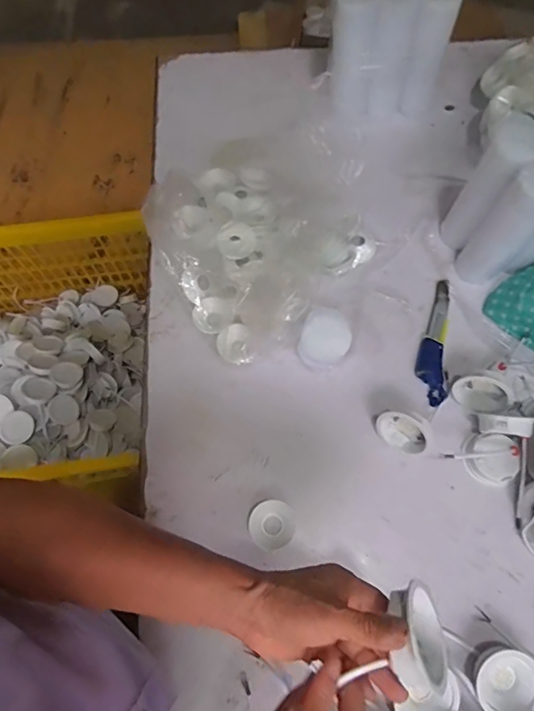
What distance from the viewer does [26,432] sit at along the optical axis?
109.0cm

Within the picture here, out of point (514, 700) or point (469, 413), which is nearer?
point (514, 700)

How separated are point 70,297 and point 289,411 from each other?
1065 mm

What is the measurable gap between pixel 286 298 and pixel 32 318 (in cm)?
111.6

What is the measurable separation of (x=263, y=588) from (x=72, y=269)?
135.7 cm

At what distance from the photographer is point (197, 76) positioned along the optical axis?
34.20 inches

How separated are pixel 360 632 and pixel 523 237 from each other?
0.521 metres

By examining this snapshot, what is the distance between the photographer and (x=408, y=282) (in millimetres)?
719

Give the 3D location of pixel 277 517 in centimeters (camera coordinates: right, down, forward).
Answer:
(1.4, 20.2, 58.6)

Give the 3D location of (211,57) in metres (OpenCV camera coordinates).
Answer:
(-0.103, -0.556, 0.875)

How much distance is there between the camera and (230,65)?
88.2 centimetres

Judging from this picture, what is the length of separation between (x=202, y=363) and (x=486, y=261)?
17.16 inches

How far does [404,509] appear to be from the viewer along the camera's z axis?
61.6cm

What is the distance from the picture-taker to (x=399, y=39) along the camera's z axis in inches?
28.35

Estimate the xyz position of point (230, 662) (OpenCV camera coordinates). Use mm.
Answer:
(-42, 349, 534)

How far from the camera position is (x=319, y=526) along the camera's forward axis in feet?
2.008

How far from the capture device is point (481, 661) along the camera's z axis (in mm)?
525

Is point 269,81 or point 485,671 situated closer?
point 485,671

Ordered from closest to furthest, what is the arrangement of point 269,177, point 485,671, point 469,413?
point 485,671, point 469,413, point 269,177

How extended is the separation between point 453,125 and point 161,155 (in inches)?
21.04

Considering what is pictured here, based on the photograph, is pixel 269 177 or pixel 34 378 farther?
pixel 34 378

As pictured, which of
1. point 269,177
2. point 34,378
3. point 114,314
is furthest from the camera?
point 114,314

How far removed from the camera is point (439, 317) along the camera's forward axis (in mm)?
687
